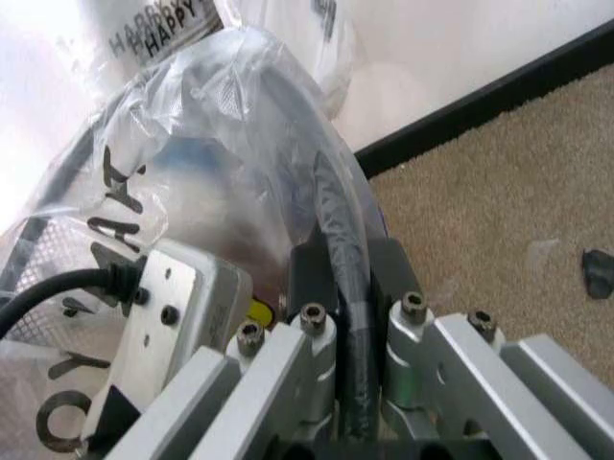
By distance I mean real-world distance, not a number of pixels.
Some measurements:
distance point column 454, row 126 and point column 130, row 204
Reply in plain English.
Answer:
About 17.3 inches.
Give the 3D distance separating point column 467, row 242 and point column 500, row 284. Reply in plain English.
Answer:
~2.2 inches
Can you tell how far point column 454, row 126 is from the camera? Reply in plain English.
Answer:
Roughly 17.9 inches.
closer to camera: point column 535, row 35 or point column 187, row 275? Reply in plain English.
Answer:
Point column 187, row 275 is the nearer one.
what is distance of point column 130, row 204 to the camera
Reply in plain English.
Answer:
About 6.4 inches.
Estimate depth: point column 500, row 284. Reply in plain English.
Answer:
Close to 14.7 inches.
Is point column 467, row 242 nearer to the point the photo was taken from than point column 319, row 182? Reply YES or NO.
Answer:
NO.
